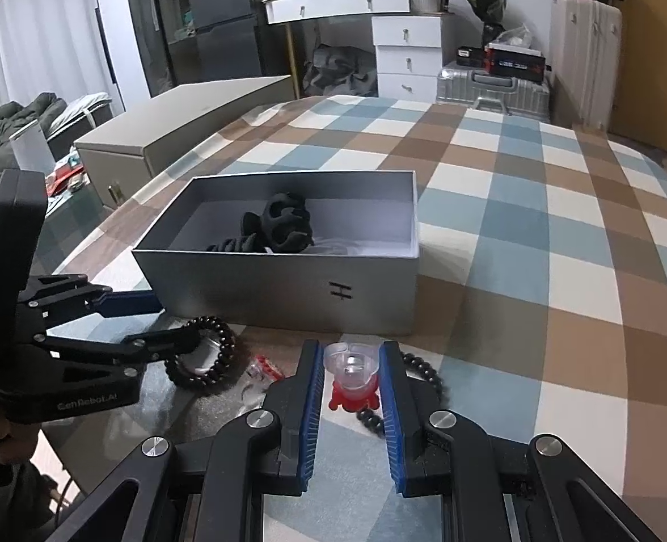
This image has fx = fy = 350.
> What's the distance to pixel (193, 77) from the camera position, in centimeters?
about 214.8 cm
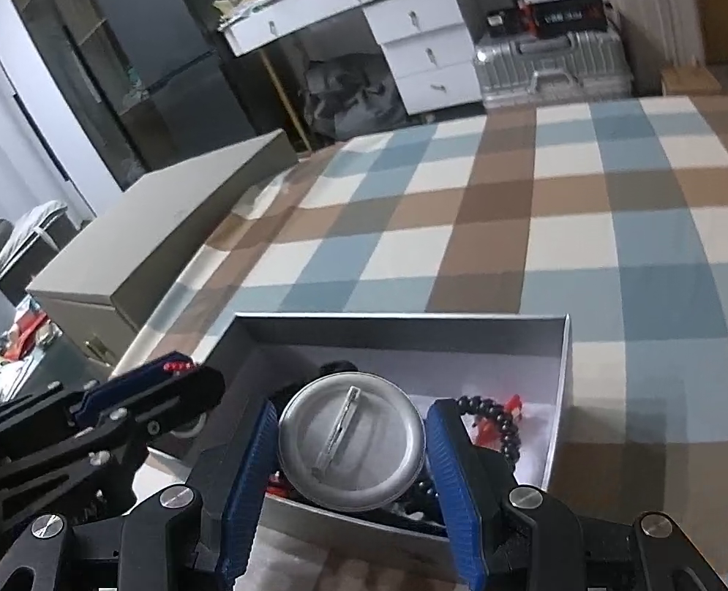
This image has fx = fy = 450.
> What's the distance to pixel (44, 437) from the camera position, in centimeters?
about 15.0 cm
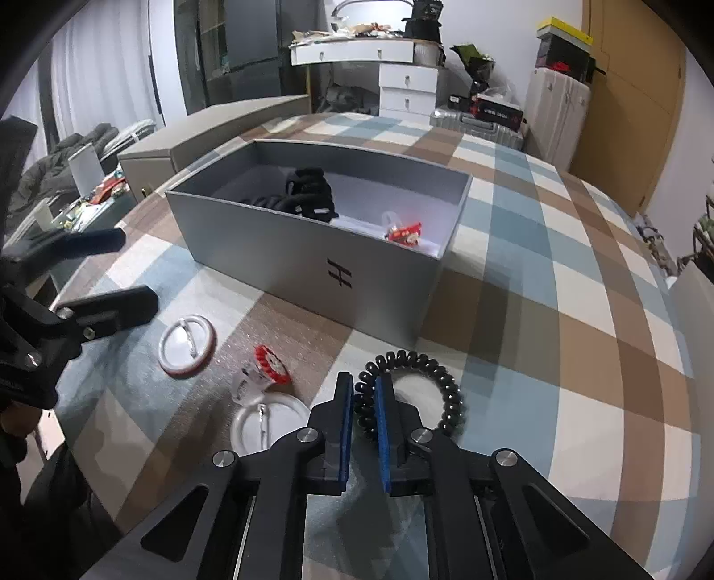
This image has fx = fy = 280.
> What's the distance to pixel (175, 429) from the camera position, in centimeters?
about 10.9 cm
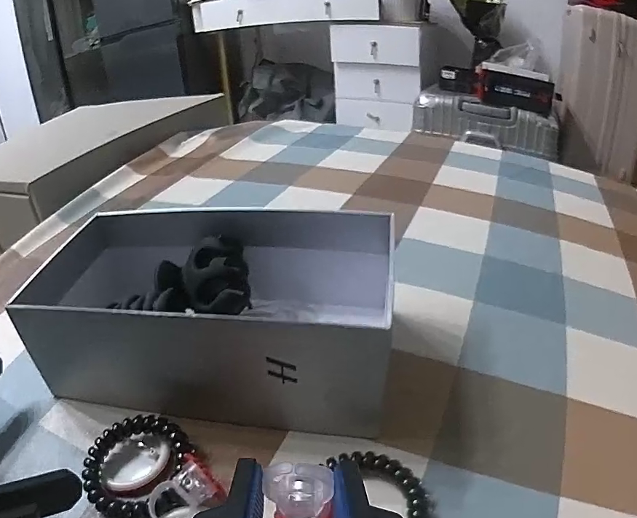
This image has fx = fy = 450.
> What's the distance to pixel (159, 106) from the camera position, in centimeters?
about 66.2 cm
